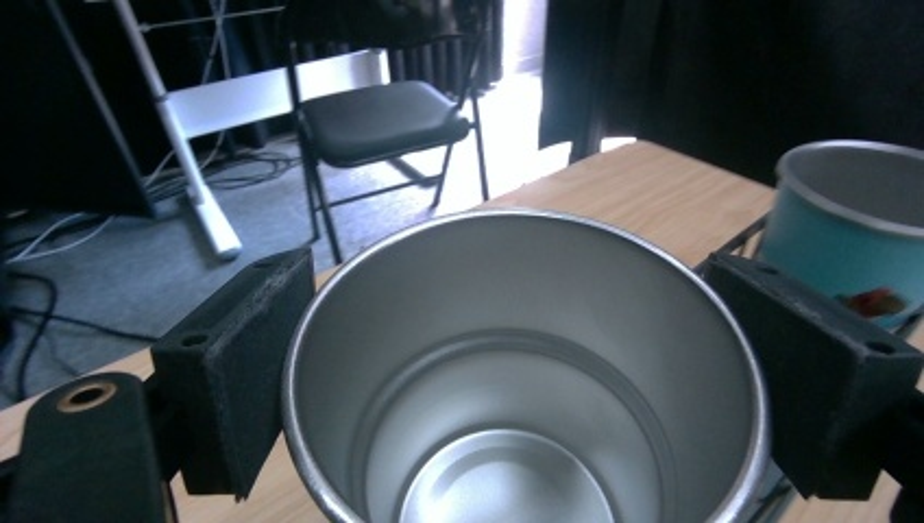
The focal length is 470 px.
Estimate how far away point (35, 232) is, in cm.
156.4
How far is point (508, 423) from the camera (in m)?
0.11
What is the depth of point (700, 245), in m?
0.44
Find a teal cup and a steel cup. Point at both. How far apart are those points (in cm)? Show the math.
Teal cup: at (844, 223), depth ≈ 19.7 cm
Steel cup: at (524, 369), depth ≈ 11.0 cm
Offset across the image ≈ 15.2 cm
Depth offset = 19.7 − 11.0 = 8.7 cm
Total distance = √(offset across the image² + depth offset²) = √(15.2² + 8.7²) = 17.5 cm
